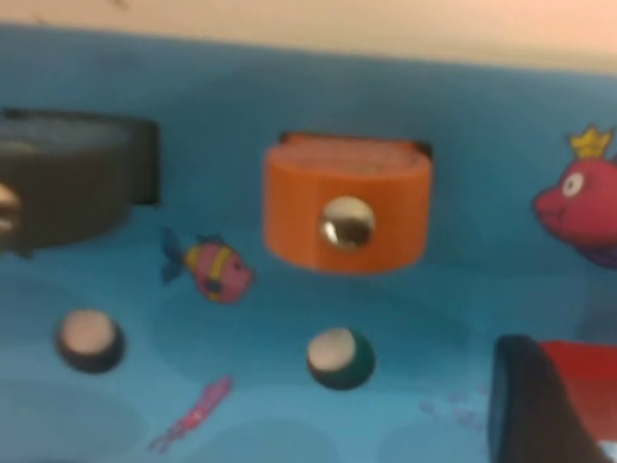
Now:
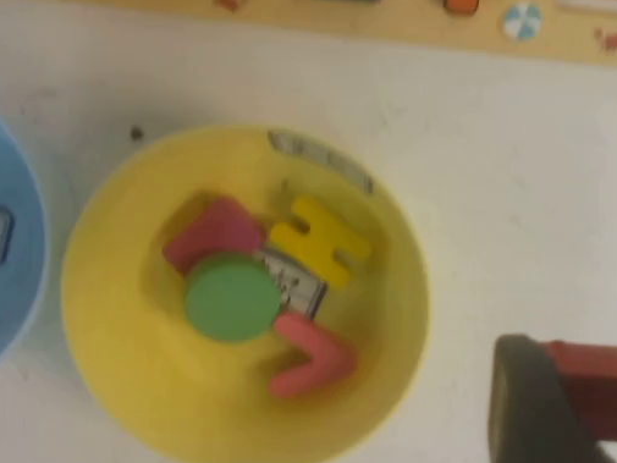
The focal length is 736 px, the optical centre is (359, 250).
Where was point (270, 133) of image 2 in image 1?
out of view
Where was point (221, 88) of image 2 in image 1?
out of view
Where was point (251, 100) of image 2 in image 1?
out of view
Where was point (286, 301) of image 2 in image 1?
out of view
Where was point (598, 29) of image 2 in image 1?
out of view
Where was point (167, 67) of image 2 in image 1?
out of view
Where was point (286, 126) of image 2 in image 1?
out of view
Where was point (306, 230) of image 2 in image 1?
out of view
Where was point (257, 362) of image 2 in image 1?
out of view
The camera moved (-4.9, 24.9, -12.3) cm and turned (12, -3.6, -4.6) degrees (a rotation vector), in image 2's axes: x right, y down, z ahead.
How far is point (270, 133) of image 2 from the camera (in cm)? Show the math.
Match in image 1: out of view, so can't triangulate
Depth ≈ 23.7 cm
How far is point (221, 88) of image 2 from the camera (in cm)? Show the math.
Match in image 1: out of view, so can't triangulate
Depth ≈ 28.1 cm
